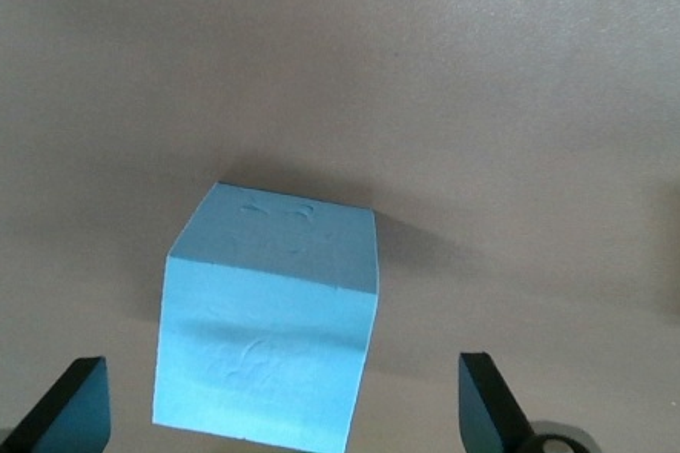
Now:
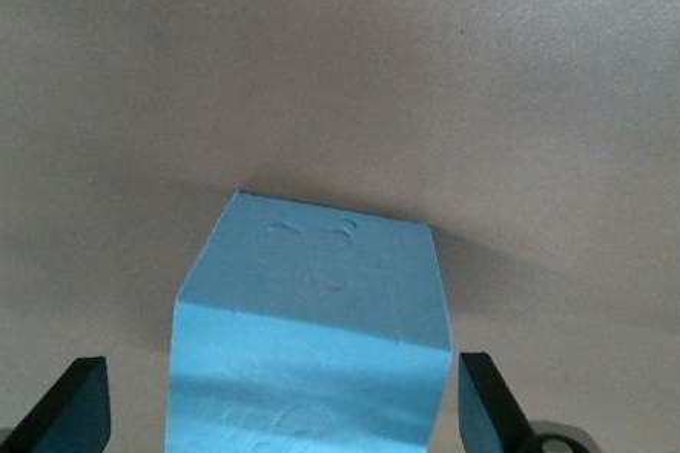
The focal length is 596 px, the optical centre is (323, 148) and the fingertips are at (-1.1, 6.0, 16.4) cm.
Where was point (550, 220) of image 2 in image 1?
[470, 206]
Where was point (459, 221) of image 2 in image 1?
[397, 207]
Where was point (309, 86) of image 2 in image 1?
[275, 96]
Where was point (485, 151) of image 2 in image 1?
[417, 149]
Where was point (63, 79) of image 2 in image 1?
[73, 88]
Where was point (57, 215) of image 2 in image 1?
[66, 202]
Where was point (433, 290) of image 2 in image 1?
[369, 255]
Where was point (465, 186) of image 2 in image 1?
[402, 178]
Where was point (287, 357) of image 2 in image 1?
[253, 301]
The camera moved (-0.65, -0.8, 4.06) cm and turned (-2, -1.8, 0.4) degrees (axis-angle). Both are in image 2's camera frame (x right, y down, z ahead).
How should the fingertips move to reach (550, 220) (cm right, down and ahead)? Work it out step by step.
Match in image 1: (470, 206)
Lens distortion: small
Without the rotation = (470, 206) rotated by (2, 1.8, -0.4) degrees = (490, 184)
Disparity in x = 490 − 550 = -60 px
Pixels from centre = 490 − 323 = 167 px
Depth = (focal length × move right − pixels from centre × move ahead) / disparity = (596 × (-0.65) − 167 × 4.06) / (-60) = (-387.4 − 678.02) / (-60) = -1065.42 / (-60) = 17.8 cm
Right of the camera = (x − centre x) × depth / focal length = (550 − 323) × 17.8 / 596 = 6.8 cm
Down from the camera = (y − centre y) × depth / focal length = (220 − 148) × 17.8 / 596 = 2.2 cm
From the fingertips = (right, down, depth) − fingertips = (6.8, 2.2, 17.8) − (-1.1, 6.0, 16.4) = (7.9, -3.8, 1.4) cm
Between the fingers? no
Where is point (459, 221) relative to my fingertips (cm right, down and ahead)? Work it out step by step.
Match in image 1: (397, 207)
Lens distortion: small
Without the rotation = (397, 207) rotated by (2, 1.8, -0.4) degrees = (416, 186)
Disparity in x = 416 − 459 = -43 px
Pixels from centre = 416 − 323 = 93 px
Depth = (focal length × move right − pixels from centre × move ahead) / disparity = (596 × (-0.65) − 93 × 4.06) / (-43) = (-387.4 − 377.58) / (-43) = -764.98 / (-43) = 17.8 cm
Right of the camera = (x − centre x) × depth / focal length = (459 − 323) × 17.8 / 596 = 4.1 cm
Down from the camera = (y − centre y) × depth / focal length = (221 − 148) × 17.8 / 596 = 2.2 cm
From the fingertips = (right, down, depth) − fingertips = (4.1, 2.2, 17.8) − (-1.1, 6.0, 16.4) = (5.2, -3.8, 1.4) cm
Between the fingers? no
